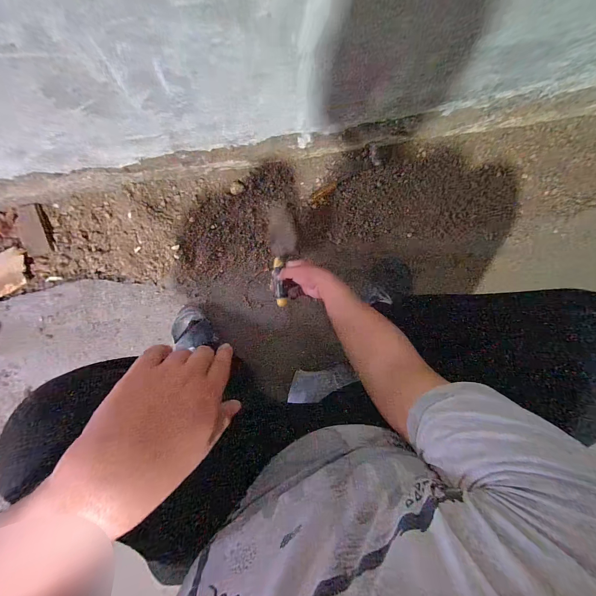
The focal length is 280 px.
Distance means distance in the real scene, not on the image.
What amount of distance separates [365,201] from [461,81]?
31.5 centimetres

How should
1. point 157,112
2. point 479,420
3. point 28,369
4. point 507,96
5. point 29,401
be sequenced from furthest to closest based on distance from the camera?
point 28,369 > point 507,96 > point 157,112 > point 29,401 > point 479,420

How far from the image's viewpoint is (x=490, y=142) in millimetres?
812

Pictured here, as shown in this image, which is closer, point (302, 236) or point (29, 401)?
point (29, 401)

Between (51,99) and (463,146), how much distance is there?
94.0 cm

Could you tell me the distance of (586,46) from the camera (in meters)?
0.529

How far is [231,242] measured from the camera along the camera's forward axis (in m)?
0.788

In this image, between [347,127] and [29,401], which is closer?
[29,401]

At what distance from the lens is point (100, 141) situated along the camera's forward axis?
21.32 inches

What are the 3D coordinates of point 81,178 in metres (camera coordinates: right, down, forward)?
(-0.521, -0.288, 0.679)

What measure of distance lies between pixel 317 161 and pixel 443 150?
36.8 centimetres

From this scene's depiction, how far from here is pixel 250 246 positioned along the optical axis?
2.592 ft

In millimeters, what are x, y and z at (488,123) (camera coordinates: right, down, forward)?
(508, -463, 750)

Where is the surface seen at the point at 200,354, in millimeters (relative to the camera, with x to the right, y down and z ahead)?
(-103, 59, 298)

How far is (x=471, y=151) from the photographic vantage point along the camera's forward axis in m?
0.820

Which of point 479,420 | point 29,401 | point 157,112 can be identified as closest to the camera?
point 479,420

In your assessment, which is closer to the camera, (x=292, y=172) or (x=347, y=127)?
(x=347, y=127)

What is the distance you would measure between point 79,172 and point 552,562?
36.97 inches

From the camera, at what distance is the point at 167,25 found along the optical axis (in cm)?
33.8

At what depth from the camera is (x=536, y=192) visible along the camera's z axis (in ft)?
2.768

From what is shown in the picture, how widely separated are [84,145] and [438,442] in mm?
759

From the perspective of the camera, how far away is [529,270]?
2.651 ft

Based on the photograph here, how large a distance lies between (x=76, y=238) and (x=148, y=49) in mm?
613
